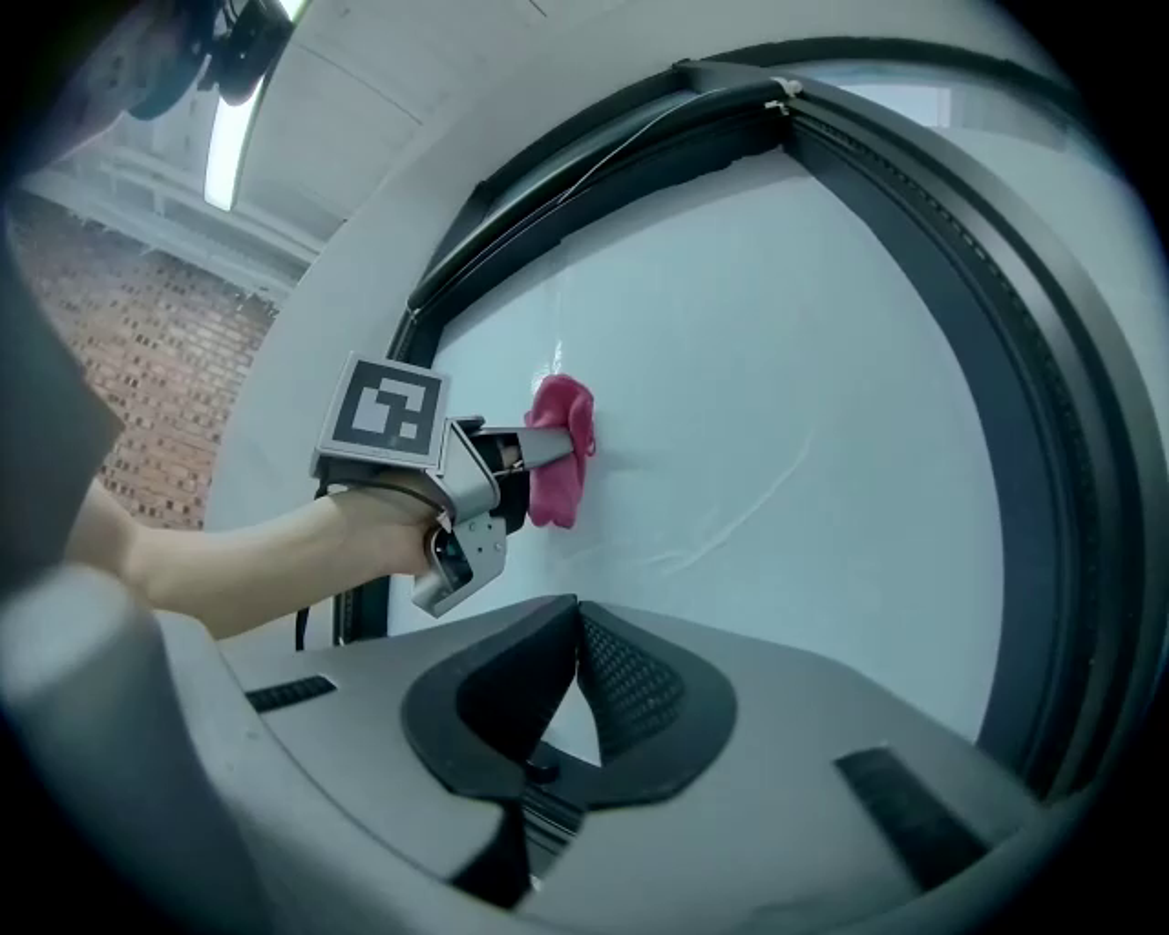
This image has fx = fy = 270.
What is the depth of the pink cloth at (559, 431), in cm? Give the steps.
Real size ~ 13.7 cm
Edges: (557, 375), (563, 526)
Apparent size = sqrt((563 - 557)**2 + (526 - 375)**2) = 151 px
Depth = focal length * real size / apparent size = 270 * 13.7 / 151 = 24.5 cm
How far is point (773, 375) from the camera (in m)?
0.191
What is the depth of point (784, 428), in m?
0.179
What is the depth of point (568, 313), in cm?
35.9
